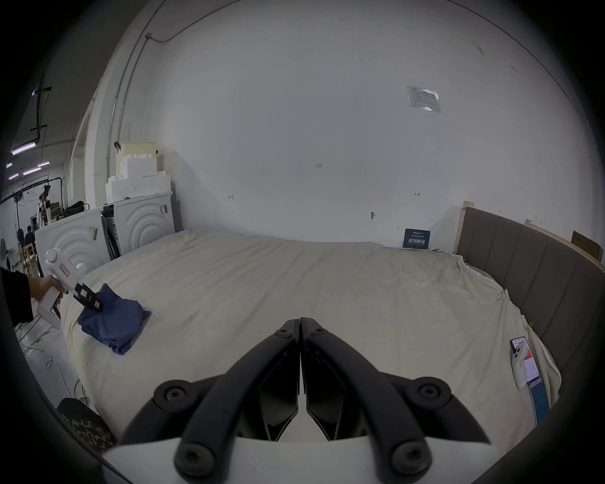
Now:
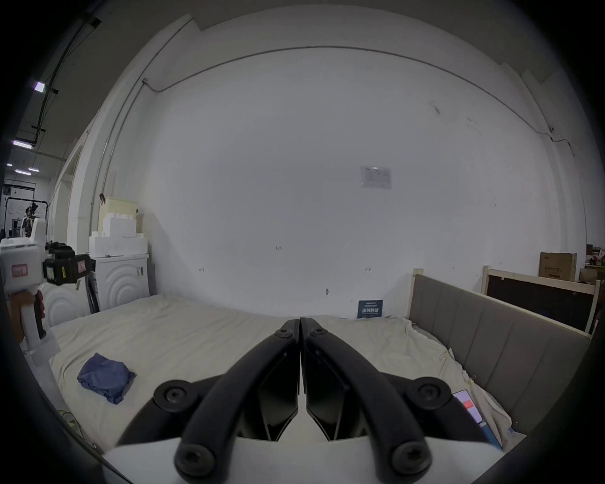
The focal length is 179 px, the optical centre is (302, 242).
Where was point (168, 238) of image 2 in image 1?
[192, 170]
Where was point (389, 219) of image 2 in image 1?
[440, 143]
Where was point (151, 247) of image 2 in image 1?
[175, 184]
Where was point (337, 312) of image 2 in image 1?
[381, 239]
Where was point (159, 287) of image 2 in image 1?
[185, 222]
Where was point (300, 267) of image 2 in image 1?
[343, 186]
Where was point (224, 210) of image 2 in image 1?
[255, 130]
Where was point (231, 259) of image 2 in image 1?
[263, 181]
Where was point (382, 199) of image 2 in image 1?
[431, 121]
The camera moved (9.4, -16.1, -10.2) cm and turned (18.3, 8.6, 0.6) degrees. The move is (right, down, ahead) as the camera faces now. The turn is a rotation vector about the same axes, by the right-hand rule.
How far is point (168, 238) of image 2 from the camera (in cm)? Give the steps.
Match in image 1: (192, 170)
Lens distortion: too large to triangulate
Depth by eye ≈ 133.5 cm
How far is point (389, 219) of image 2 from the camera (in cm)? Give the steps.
Match in image 1: (440, 143)
Lens distortion: too large to triangulate
Depth by eye ≈ 113.7 cm
